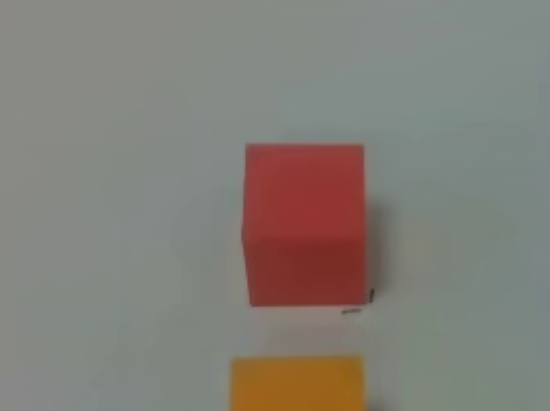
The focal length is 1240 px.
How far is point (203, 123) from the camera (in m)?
0.491
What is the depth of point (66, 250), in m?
0.452
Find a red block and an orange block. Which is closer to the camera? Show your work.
Red block: pixel (305, 189), depth ≈ 42.0 cm
Orange block: pixel (295, 407), depth ≈ 37.1 cm
Comparison: 37.1 < 42.0
Closer to the camera: orange block
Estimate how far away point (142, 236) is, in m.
0.457
